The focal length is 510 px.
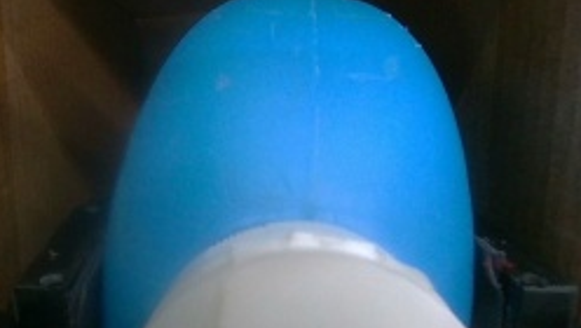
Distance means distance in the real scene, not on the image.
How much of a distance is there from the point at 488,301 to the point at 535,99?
0.121ft

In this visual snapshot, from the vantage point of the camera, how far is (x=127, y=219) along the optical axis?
7.4 cm

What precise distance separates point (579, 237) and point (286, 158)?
0.131 feet

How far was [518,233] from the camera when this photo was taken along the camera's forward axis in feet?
0.275

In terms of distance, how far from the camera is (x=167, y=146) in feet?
0.244

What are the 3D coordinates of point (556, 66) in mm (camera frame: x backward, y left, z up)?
(-88, -42, 15)

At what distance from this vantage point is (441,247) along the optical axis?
77mm

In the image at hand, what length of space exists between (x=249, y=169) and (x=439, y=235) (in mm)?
30

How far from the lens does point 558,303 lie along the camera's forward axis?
72 mm

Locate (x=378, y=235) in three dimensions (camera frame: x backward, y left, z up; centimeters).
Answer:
(-7.2, -1.2, -1.0)

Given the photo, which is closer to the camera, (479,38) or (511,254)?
(511,254)

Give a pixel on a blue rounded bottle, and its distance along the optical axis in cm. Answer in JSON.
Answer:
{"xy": [294, 139], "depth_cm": 7.3}

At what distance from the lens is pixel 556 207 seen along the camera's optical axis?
7.6cm

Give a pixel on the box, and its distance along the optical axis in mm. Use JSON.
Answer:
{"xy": [12, 127], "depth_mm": 91}

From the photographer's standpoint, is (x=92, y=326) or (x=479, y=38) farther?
(x=479, y=38)

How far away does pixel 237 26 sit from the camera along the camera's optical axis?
0.270 feet

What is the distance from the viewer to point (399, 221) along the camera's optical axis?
0.242 ft
